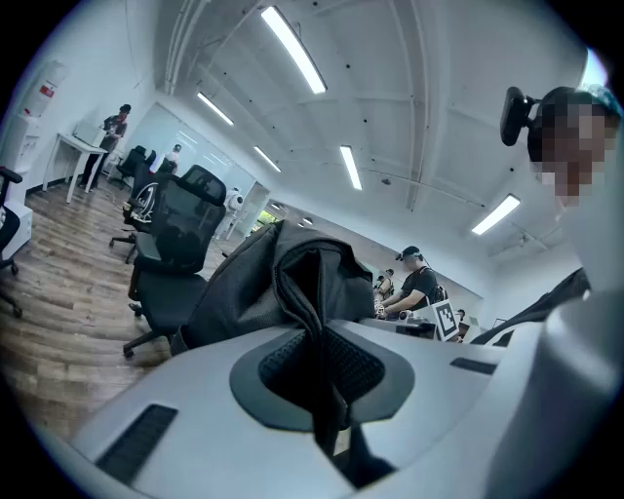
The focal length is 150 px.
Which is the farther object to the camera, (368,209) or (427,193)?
(368,209)

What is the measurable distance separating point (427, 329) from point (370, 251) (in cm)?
466.8

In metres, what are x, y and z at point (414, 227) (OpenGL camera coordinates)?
(2.751, 0.575, -3.550)

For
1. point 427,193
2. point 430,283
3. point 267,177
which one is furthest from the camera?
point 267,177

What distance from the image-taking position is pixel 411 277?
59.47 inches

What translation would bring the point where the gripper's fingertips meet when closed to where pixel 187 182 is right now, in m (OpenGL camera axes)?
(-0.780, 0.457, -0.582)

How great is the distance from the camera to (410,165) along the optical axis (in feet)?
7.846

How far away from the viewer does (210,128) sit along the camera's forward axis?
324.8cm

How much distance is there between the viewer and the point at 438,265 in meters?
3.154

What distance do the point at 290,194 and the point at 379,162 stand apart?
10.874 feet

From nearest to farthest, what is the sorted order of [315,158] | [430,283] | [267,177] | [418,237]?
[430,283]
[418,237]
[315,158]
[267,177]

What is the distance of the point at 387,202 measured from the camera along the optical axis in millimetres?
3925

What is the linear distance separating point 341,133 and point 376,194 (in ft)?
6.605

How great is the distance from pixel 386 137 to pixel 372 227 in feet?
7.577

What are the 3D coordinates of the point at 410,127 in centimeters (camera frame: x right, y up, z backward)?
(151.9, 191.1, -166.6)

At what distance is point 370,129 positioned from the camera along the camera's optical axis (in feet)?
7.903

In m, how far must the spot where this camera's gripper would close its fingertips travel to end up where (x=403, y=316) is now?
0.253

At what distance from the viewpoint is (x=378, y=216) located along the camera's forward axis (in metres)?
3.969

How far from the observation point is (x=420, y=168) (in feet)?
7.286

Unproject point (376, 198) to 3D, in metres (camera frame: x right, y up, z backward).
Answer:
(1.863, 1.497, -4.059)

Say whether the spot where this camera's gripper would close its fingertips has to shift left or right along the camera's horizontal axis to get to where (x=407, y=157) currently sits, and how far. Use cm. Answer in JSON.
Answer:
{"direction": "right", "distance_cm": 194.1}

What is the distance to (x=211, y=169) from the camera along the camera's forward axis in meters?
3.870

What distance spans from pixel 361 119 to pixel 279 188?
157.75 inches

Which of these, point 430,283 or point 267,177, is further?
point 267,177

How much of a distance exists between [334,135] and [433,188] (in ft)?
8.409

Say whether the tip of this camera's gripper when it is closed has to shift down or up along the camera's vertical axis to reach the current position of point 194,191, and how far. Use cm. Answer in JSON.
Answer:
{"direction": "up", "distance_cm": 42.7}

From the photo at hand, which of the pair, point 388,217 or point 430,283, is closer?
point 430,283
